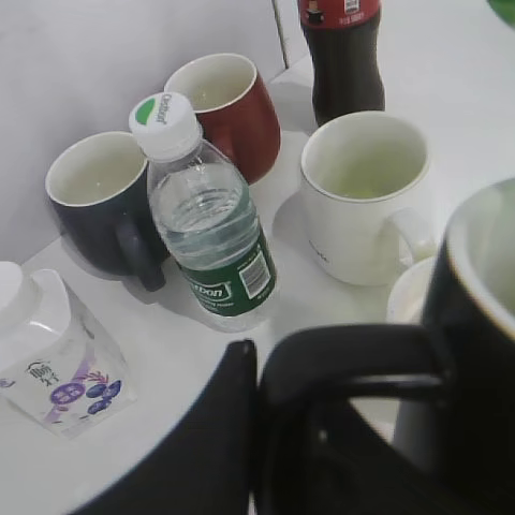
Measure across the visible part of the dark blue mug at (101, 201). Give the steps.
Physical span ≈ 10.8 cm
Edge pixels: (88, 138), (118, 275)
Apparent span = √((118 − 88)² + (275 − 138)²) = 140 px
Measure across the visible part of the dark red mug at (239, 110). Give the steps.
Physical span ≈ 10.4 cm
Edge pixels: (194, 60), (277, 154)
Apparent span = √((277 − 194)² + (154 − 60)²) = 125 px
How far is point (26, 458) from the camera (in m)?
0.342
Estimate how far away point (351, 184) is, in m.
0.384
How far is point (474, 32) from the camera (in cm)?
51.9
